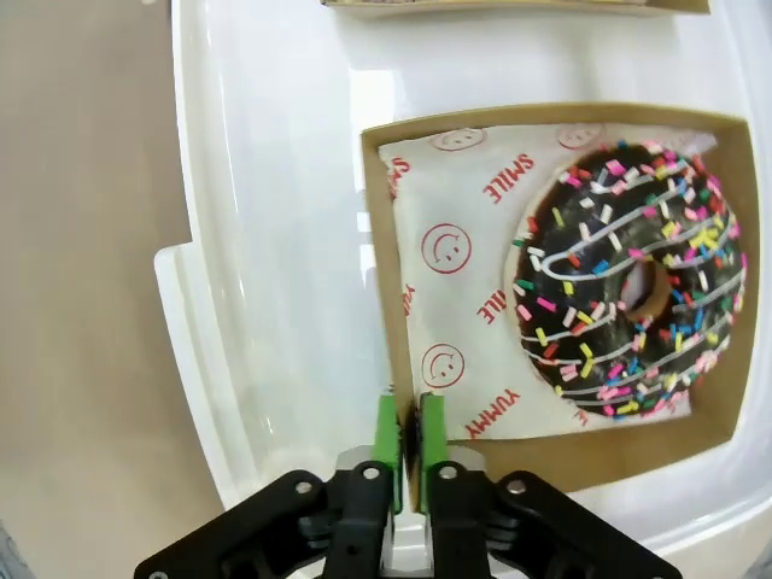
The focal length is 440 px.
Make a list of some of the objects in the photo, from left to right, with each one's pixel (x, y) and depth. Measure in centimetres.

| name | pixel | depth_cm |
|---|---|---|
| white plastic tray | [272, 308] | 15.4 |
| white printed paper | [462, 196] | 14.5 |
| chocolate sprinkle donut | [623, 206] | 11.2 |

